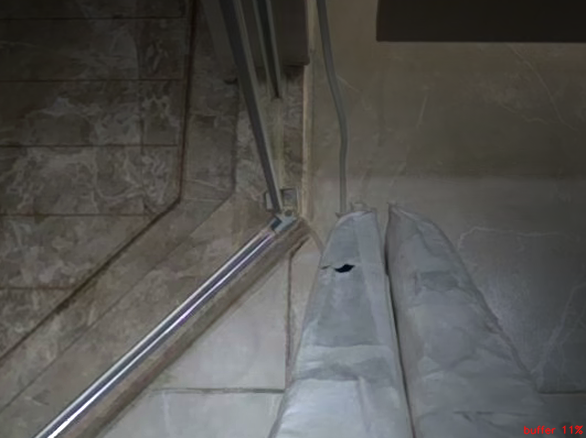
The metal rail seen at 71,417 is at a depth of 0.688m.
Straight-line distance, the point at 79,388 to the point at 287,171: 0.304m.
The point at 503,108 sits 0.810m from the camera.
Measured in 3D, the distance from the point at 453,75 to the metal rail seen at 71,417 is 0.558m.
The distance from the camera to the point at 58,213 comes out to 0.779m.
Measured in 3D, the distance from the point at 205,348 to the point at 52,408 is 0.162m.
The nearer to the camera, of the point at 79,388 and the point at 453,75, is the point at 79,388.
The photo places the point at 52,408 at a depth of 0.701m.
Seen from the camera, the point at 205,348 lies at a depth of 0.741m.
